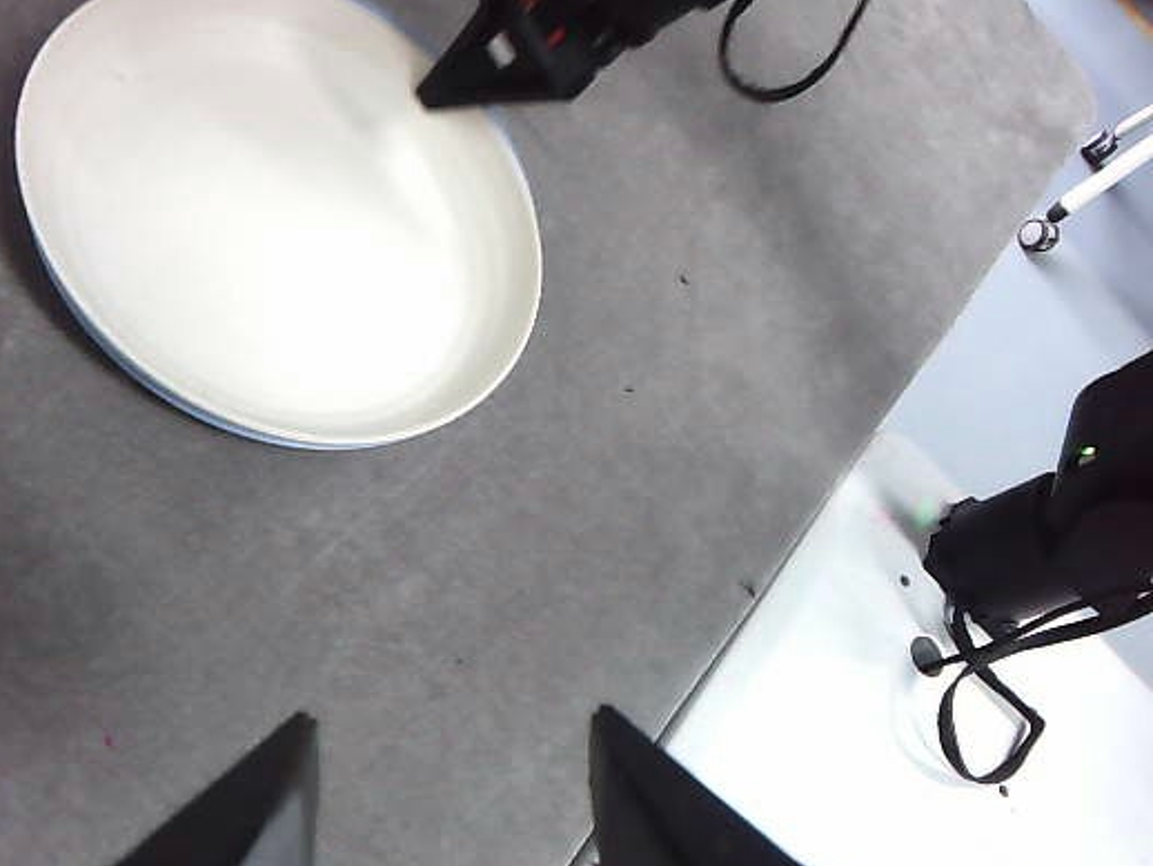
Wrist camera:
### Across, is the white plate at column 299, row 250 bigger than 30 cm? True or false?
False

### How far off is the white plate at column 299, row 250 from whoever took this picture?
16.2 in

